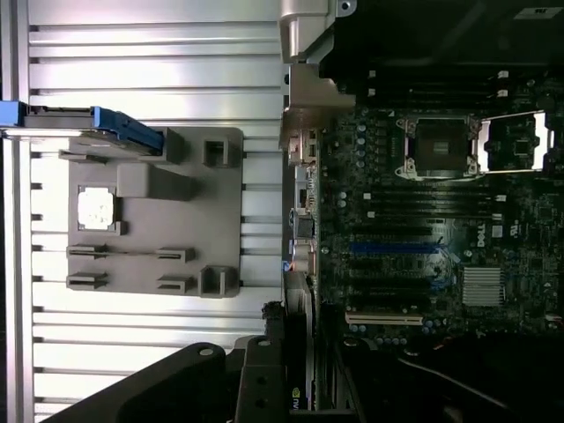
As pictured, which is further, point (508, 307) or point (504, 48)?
point (508, 307)

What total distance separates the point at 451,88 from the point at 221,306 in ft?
1.225

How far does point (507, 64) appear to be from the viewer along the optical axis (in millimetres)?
382

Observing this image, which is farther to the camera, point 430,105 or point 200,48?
point 200,48

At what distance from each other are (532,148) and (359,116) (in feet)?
0.592

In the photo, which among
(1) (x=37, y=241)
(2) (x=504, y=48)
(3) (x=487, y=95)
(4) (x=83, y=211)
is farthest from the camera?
(1) (x=37, y=241)

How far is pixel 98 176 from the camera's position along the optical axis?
430 millimetres

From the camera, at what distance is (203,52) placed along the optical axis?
1.395 feet

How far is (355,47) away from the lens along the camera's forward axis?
35.3cm

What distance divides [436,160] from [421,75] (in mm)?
99

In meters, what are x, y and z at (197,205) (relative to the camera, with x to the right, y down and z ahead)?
(-0.102, -0.012, 0.425)

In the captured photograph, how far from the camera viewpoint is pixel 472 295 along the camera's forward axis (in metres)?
0.391

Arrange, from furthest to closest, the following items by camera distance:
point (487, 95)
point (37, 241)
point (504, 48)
point (37, 241) → point (487, 95) → point (504, 48)

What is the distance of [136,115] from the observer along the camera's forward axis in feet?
1.420

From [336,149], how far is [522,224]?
22.9 centimetres

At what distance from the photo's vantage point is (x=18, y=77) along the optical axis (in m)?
0.440

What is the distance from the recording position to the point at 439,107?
15.45 inches

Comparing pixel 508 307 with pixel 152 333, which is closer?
pixel 508 307

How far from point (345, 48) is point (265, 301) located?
0.300 m

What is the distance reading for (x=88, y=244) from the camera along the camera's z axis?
16.85 inches

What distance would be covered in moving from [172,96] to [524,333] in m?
0.506

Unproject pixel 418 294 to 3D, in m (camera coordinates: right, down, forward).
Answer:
(0.159, 0.092, 0.401)

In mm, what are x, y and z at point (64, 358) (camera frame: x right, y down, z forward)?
(-283, 186, 448)
